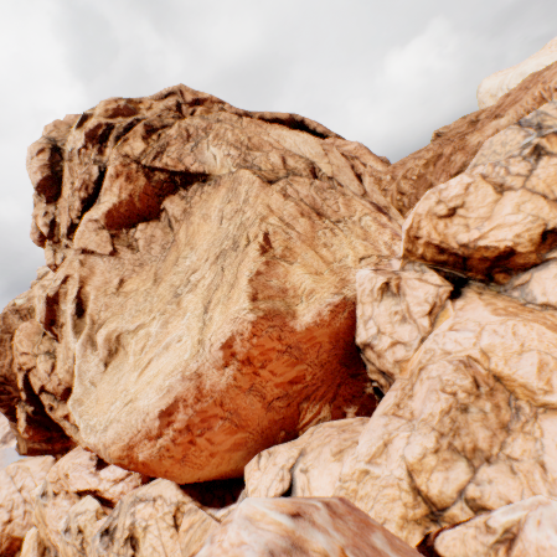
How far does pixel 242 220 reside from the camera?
18516 millimetres

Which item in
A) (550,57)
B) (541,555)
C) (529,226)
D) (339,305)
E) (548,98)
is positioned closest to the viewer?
(541,555)

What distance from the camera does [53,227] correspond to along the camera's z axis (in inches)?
904

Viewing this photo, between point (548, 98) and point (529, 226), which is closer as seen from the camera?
point (529, 226)

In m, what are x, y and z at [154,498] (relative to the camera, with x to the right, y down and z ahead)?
(-4.99, 8.72, 15.33)

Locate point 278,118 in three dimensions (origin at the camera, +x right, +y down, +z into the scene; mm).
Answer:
(-183, -13465, 33524)

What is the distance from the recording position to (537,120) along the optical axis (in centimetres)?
1636

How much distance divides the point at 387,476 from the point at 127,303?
12.9 metres

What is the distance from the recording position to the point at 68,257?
19296mm

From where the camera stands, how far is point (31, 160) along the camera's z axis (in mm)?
22448

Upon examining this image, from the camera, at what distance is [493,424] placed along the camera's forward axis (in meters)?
9.41

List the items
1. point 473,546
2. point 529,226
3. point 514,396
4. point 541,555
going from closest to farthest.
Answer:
point 541,555 < point 473,546 < point 514,396 < point 529,226

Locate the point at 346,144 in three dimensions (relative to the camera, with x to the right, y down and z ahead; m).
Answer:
(4.91, -10.04, 30.47)

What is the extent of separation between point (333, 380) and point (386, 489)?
22.3 feet

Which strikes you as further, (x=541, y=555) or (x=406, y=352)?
(x=406, y=352)

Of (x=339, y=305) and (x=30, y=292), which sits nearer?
(x=339, y=305)

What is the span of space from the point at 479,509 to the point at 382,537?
337 centimetres

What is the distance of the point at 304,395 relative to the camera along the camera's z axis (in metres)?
15.6

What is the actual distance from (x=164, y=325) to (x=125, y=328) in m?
1.99

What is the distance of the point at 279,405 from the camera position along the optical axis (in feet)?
50.0

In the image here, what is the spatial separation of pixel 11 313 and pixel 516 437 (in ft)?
113

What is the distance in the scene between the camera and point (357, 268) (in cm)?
1751

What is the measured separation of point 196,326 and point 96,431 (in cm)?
510
